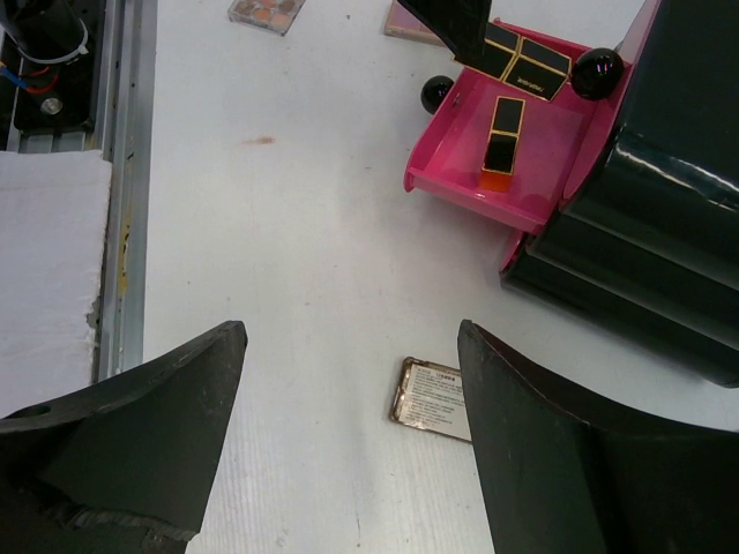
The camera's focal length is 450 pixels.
The surface at column 458, row 105 is how far from the camera in mm? Just the number.
Answer:
360
In three-dimensional space, how far apart are the surface at column 259, row 399 and the surface at column 416, row 211 in mm? Just the number.
Answer:
212
Using depth, how far is the surface at column 458, row 105 from the surface at column 525, row 170 in mm? Just the number.
Answer:
76
What's the distance to the surface at column 299, row 62 from the camera position in mm? Just the number.
Answer:
471
How far into the scene is the surface at column 525, row 170, counting from the camera in mm? Just the number.
Answer:
342
How far away from the viewer does the surface at column 38, row 388 sit in mm? Just the number.
Answer:
343
What's the depth to the surface at column 259, row 399 in mm? Just the number.
Answer:
350
